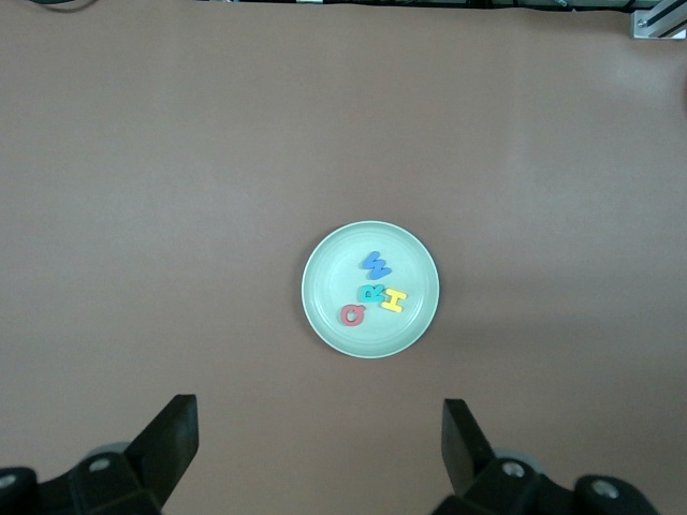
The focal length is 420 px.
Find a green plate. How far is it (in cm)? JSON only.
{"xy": [341, 273], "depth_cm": 61.8}
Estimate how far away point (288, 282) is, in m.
0.620
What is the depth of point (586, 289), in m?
0.644
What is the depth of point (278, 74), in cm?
60.7
